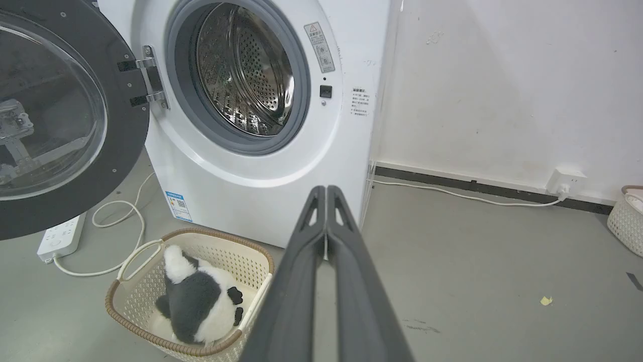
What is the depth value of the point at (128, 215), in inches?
That's 33.8 inches.
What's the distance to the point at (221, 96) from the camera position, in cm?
Depth: 67.8 centimetres.
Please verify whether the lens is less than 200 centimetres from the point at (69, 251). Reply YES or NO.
YES.
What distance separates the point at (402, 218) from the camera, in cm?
Approximately 87.6 centimetres.
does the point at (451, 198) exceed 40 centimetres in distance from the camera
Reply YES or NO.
YES.
